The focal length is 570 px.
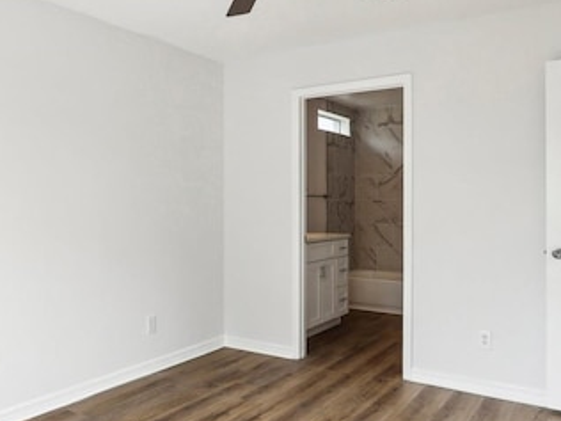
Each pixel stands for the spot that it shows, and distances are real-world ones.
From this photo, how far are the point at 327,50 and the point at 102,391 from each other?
2.96 m

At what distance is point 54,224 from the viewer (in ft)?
11.2

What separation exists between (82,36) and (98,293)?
5.56ft

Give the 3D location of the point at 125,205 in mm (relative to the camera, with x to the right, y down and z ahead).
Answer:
(-1101, -39, 3915)

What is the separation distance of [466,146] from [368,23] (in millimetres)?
1063

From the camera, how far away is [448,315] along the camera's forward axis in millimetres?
3941

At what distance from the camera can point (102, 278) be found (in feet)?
12.3

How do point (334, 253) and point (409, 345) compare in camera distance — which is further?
point (334, 253)

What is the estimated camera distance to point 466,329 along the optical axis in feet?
12.7

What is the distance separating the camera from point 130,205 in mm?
3959

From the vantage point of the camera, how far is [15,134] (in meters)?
3.16

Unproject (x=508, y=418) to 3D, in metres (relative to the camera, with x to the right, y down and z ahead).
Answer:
(1.31, 1.20, 3.42)

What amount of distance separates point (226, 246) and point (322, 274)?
0.97 m

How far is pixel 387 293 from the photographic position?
6486 millimetres

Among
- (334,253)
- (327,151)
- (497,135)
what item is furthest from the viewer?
(327,151)

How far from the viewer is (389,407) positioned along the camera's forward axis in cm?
354

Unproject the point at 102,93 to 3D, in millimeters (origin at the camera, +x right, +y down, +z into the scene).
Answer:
(-1208, -791, 3717)

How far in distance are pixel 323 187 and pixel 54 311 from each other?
3.87m

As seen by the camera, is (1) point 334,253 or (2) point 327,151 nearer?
(1) point 334,253

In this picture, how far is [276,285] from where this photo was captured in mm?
4690

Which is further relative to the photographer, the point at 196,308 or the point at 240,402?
the point at 196,308

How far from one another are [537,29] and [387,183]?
3786 mm

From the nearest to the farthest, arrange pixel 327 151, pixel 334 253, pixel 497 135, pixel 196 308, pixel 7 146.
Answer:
pixel 7 146, pixel 497 135, pixel 196 308, pixel 334 253, pixel 327 151
